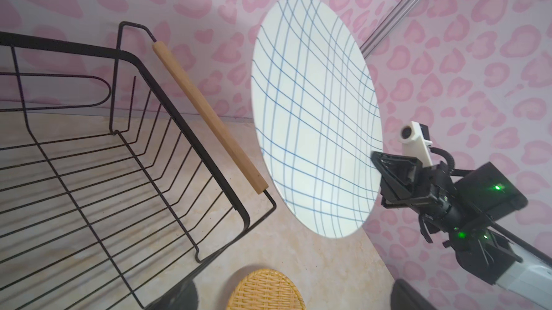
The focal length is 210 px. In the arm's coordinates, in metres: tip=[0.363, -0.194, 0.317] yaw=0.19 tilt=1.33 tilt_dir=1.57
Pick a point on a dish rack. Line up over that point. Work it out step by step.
Dish rack: at (119, 200)
Spot straight below the gripper: below the picture
Offset right in the picture ~ -0.115 m
Offset up in the picture ~ 0.183 m
Picture right, in the arm's axes = (cos(yaw), sin(yaw)) = (cos(0.19), sin(0.19)) = (0.982, 0.189)
Picture up, in the arm's axes = (-sin(yaw), cos(yaw)) = (-0.189, 0.982)
Move = offset right * picture right + offset up * picture up = -0.115 * (0.982, 0.189) + 0.183 * (-0.189, 0.982) = (-0.148, 0.158) m
New position = tip + move = (0.363, -0.194) + (-0.148, 0.158) = (0.215, -0.036) m
Distance to move = sqrt((-0.148)**2 + 0.158**2) = 0.216 m
Lined up before the move (within 0.02 m)? 0.216 >= 0.02, so no
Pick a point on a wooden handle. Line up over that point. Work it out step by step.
Wooden handle: at (196, 97)
Spot straight below the gripper: below the picture
Offset right in the picture ~ -0.080 m
Offset up in the picture ~ 0.240 m
Picture right, in the arm's axes = (cos(yaw), sin(yaw)) = (cos(0.19), sin(0.19)) = (0.982, 0.189)
Picture up, in the arm's axes = (-sin(yaw), cos(yaw)) = (-0.189, 0.982)
Move = offset right * picture right + offset up * picture up = -0.080 * (0.982, 0.189) + 0.240 * (-0.189, 0.982) = (-0.124, 0.221) m
New position = tip + move = (0.363, -0.194) + (-0.124, 0.221) = (0.239, 0.027) m
Distance to move = sqrt((-0.124)**2 + 0.221**2) = 0.253 m
Lined up before the move (within 0.02 m)? 0.253 >= 0.02, so no
